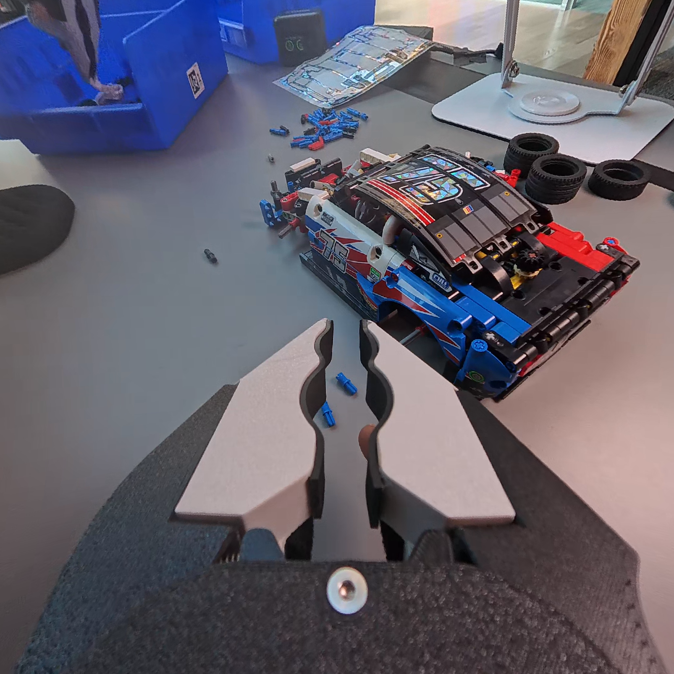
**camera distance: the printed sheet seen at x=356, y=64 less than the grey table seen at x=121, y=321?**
no

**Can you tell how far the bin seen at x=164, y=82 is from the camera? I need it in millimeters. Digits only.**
415

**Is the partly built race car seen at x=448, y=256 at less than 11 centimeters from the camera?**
no

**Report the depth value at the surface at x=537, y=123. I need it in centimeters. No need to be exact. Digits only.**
37

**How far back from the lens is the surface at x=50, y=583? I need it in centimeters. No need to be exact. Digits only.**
16

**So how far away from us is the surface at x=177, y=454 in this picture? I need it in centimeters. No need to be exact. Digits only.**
8

